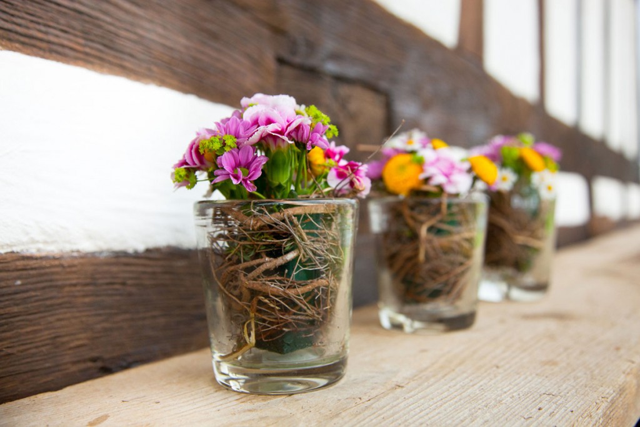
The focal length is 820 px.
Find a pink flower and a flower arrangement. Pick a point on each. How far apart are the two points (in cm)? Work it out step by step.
Pink flower: pixel (269, 107), depth ≈ 40.2 cm
Flower arrangement: pixel (274, 242), depth ≈ 38.7 cm
Offset across the image ≈ 6.6 cm
Depth offset = 40.2 − 38.7 = 1.5 cm
Total distance = √(offset across the image² + depth offset²) = √(6.6² + 1.5²) = 6.8 cm
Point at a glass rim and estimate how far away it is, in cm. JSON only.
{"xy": [282, 201], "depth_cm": 38.8}
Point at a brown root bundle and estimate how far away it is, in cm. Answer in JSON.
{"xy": [275, 272], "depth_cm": 39.0}
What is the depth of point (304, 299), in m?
0.40
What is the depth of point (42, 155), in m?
0.41
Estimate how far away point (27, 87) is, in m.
0.40
